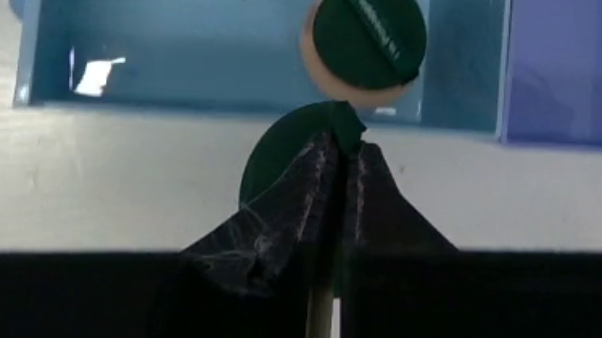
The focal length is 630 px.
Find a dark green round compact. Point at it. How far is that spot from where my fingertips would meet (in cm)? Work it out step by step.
Where the fingertips would meet: pixel (344, 153), depth: about 14.9 cm
Dark green round compact: pixel (367, 24), depth: about 27.1 cm
Forward = object depth - fingertip depth = 27.1 - 14.9 = 12.2 cm
Right of the fingertips: about 0.5 cm
Down from the fingertips: about -4.1 cm
Straight-line distance = sqrt(forward^2 + right^2 + down^2) = sqrt(12.2^2 + 0.5^2 + (-4.1)^2) = 12.9 cm
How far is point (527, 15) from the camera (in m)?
0.330
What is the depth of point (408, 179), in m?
0.309
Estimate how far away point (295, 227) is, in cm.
9.2
